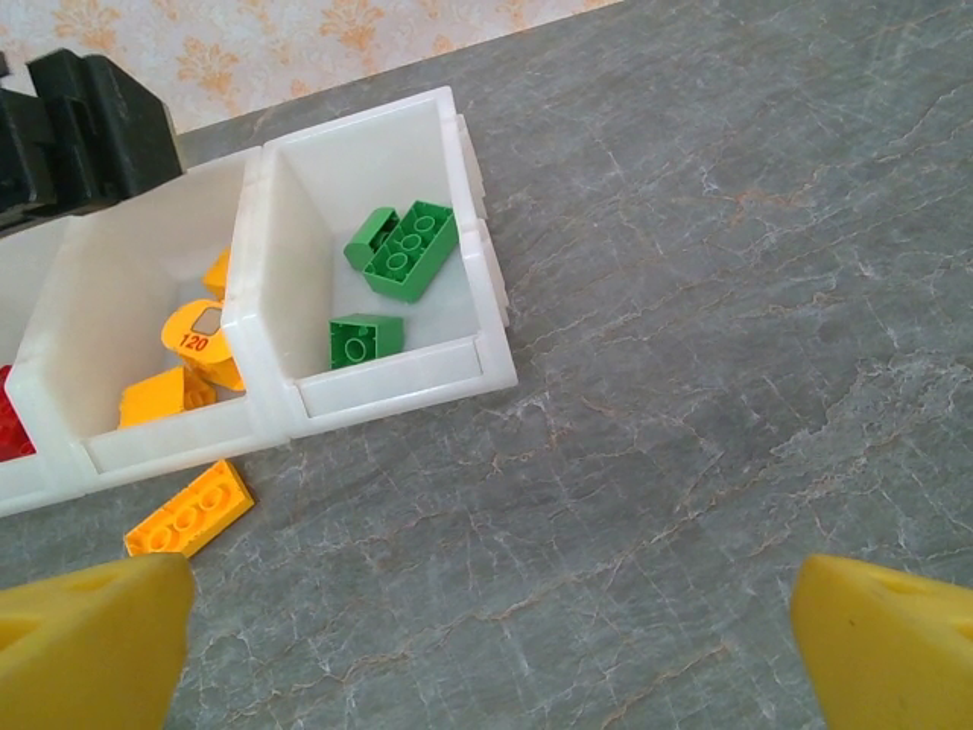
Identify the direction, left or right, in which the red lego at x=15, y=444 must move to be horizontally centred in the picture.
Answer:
right
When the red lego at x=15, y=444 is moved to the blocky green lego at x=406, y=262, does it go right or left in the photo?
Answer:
right
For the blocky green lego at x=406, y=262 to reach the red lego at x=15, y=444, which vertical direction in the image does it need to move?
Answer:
down
